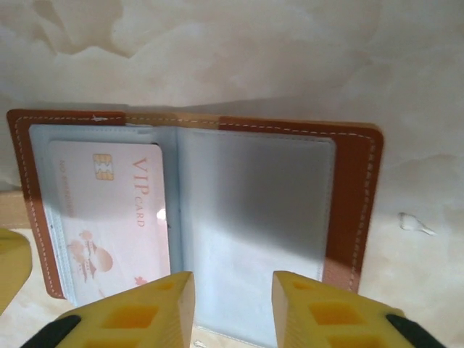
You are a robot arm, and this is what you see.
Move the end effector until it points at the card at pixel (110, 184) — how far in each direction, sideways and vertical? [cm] The move is 5.2 cm left and 1.7 cm up.
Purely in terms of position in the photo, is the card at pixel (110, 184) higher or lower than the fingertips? In the photo, the card at pixel (110, 184) appears higher than the fingertips.
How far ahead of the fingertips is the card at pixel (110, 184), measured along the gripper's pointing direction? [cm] About 3.9 cm.
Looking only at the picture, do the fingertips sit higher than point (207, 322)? Yes.
